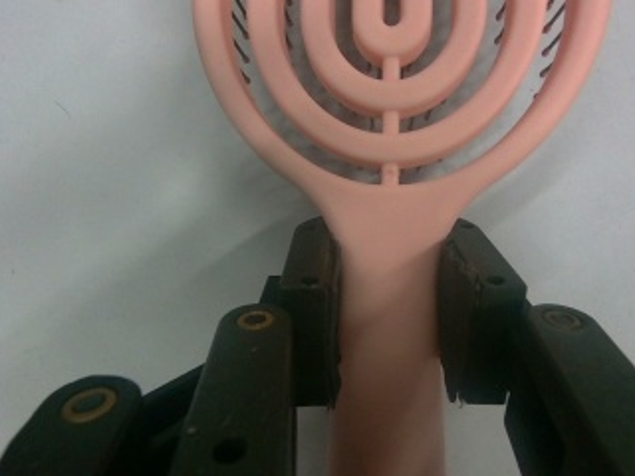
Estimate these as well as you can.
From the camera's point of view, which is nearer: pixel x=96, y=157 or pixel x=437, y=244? pixel x=437, y=244
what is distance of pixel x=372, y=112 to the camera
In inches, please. roughly 2.9 inches
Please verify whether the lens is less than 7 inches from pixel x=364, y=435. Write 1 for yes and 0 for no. 1
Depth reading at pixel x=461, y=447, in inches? roughly 4.2 inches
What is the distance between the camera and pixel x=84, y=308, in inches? roughly 4.8 inches
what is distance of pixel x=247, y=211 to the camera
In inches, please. roughly 4.5 inches
